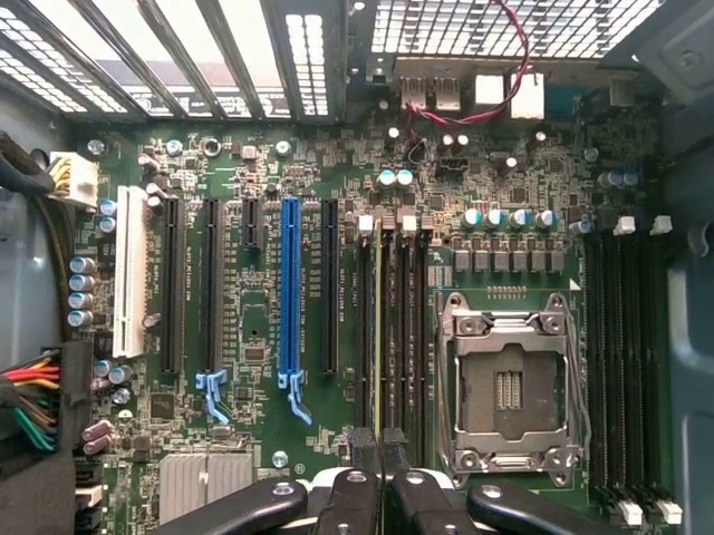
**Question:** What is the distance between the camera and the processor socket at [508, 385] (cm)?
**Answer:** 23.6

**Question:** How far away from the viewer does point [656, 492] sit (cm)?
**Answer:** 23.0

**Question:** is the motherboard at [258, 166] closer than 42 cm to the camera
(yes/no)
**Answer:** yes

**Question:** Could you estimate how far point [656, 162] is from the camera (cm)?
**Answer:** 24.8

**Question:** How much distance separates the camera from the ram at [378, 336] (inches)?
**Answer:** 9.1

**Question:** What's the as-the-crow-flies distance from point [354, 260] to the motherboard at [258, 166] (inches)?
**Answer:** 2.9

